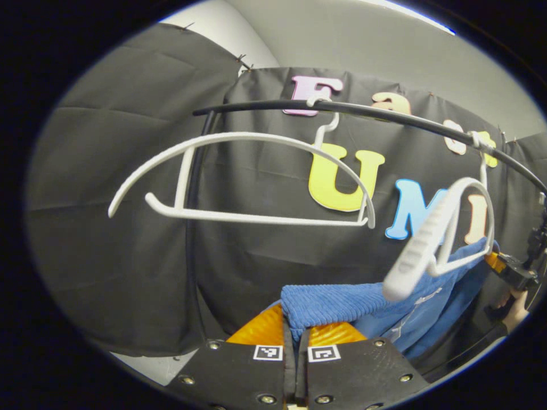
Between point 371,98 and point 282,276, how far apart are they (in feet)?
3.583

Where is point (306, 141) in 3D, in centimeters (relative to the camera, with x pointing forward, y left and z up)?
(78.2, -14.4, 33.4)

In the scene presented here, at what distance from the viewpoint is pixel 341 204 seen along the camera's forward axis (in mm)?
725

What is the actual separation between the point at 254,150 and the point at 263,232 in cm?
40.8

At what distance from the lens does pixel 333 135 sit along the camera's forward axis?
752 millimetres

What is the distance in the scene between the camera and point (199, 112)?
0.308m

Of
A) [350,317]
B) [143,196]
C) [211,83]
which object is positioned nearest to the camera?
[350,317]

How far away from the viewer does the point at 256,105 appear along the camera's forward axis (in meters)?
0.252

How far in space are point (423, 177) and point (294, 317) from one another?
894mm

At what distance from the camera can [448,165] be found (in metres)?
0.567

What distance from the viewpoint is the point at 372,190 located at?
69.4 centimetres

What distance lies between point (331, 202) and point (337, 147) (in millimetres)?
281

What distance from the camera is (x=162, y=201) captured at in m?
0.668

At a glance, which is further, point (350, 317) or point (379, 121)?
point (379, 121)

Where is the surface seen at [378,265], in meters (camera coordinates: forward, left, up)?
(0.676, -0.466, -0.313)

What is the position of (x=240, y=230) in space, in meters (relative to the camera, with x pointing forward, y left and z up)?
(0.756, 0.143, -0.123)

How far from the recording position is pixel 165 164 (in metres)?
0.659

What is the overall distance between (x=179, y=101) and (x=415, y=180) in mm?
1169

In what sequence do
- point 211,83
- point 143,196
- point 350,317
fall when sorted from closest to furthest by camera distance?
1. point 350,317
2. point 143,196
3. point 211,83

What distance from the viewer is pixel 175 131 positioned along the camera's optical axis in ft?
2.158

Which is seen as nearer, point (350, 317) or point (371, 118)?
point (350, 317)

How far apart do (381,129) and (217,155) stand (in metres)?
0.788
